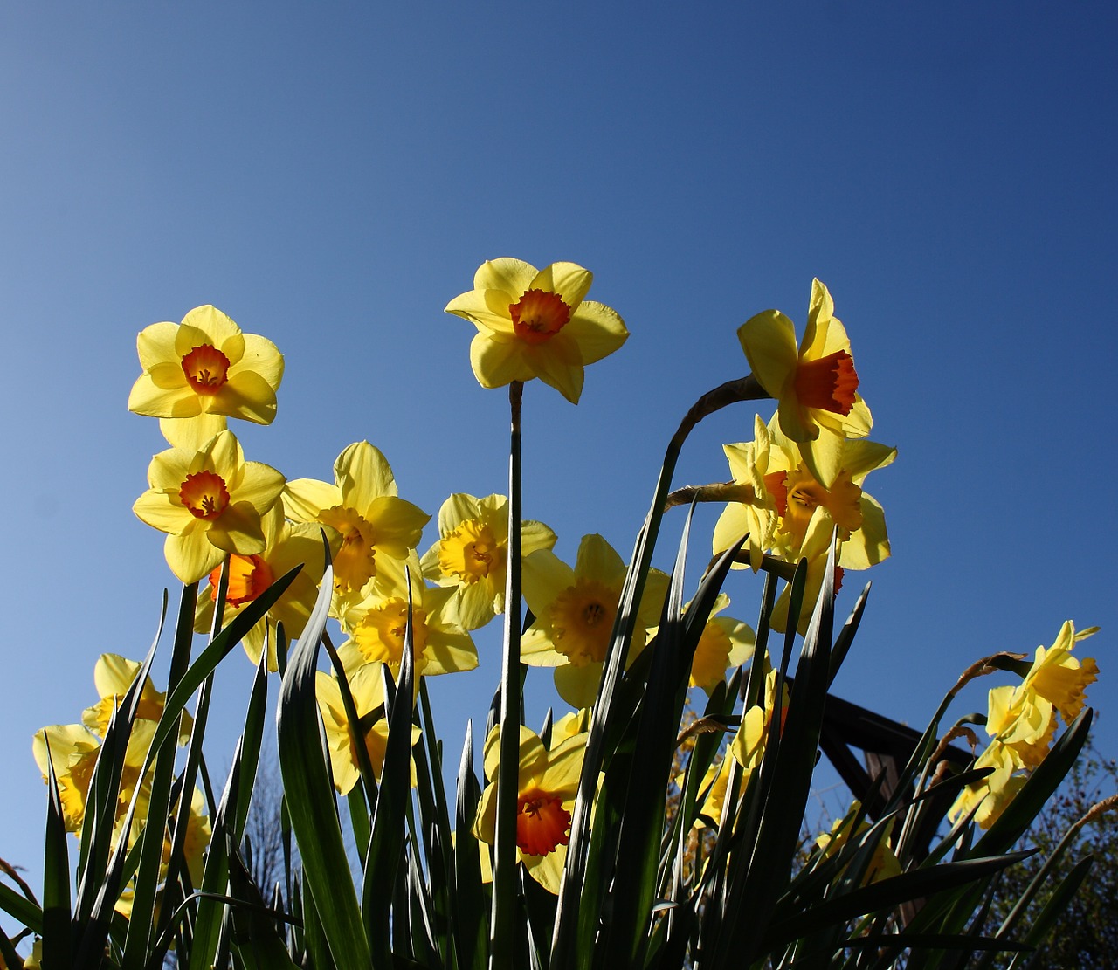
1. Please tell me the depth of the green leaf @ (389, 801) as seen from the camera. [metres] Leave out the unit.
0.53
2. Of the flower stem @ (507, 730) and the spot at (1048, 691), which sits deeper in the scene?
spot at (1048, 691)
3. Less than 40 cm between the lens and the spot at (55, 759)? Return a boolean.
False
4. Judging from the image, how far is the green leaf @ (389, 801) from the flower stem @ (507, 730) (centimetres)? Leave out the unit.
6
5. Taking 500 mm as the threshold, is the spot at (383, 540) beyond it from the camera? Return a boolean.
True
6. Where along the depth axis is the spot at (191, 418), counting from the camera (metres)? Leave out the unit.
0.70
